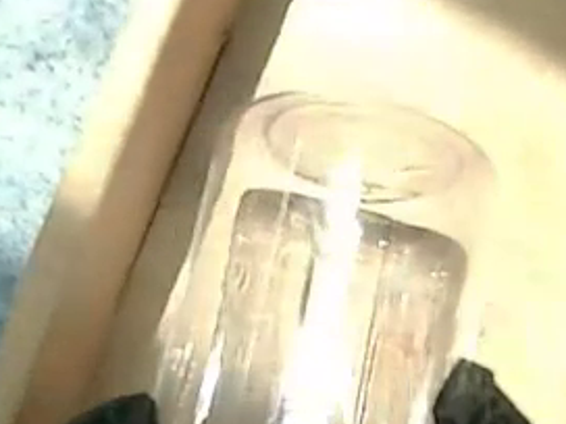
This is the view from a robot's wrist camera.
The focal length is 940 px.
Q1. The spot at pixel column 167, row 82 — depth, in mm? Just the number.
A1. 130

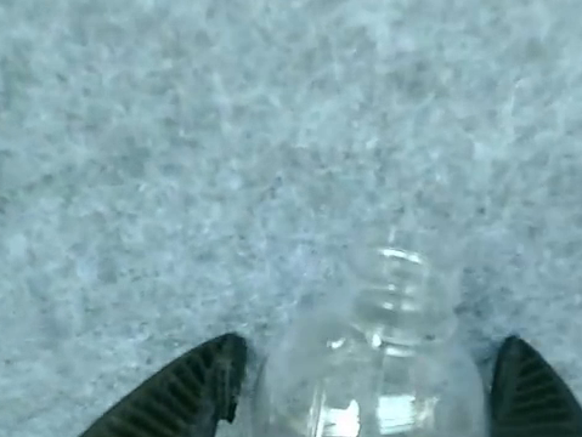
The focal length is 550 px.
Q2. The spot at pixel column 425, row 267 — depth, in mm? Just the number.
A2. 106

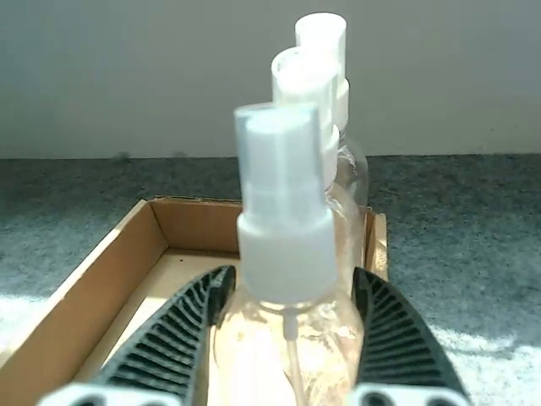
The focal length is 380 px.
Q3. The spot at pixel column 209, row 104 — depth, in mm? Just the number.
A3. 349

